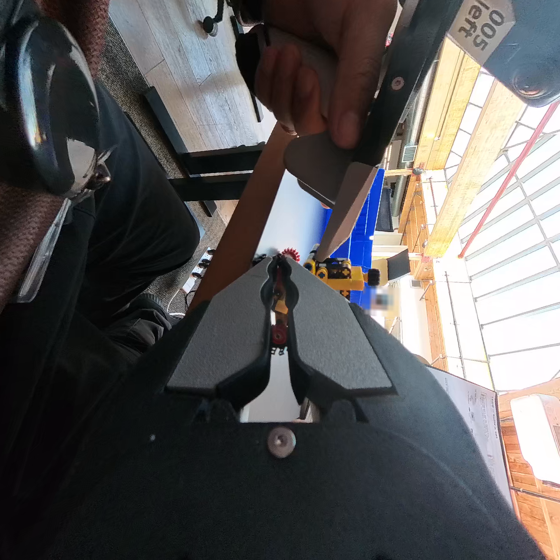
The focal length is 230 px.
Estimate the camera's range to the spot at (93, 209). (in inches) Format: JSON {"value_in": 6.9}
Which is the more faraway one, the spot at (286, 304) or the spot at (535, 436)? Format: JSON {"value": "spot at (535, 436)"}
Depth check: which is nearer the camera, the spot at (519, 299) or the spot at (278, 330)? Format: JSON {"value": "spot at (278, 330)"}
